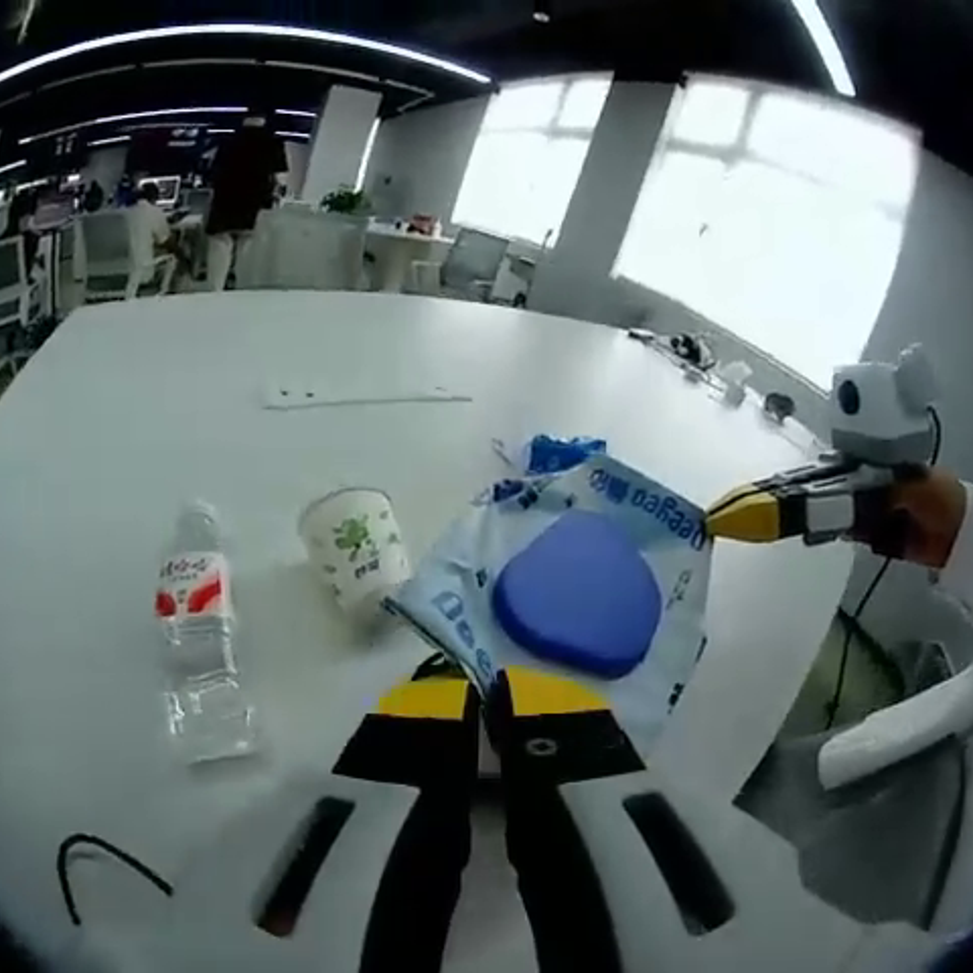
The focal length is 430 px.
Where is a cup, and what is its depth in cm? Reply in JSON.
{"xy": [353, 548], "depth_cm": 25.9}
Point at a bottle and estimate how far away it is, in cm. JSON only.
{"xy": [197, 629], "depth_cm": 17.9}
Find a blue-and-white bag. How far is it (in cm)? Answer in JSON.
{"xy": [568, 588], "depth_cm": 16.8}
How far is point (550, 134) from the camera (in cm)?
281.7
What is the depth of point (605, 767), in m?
0.064
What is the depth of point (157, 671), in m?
0.188
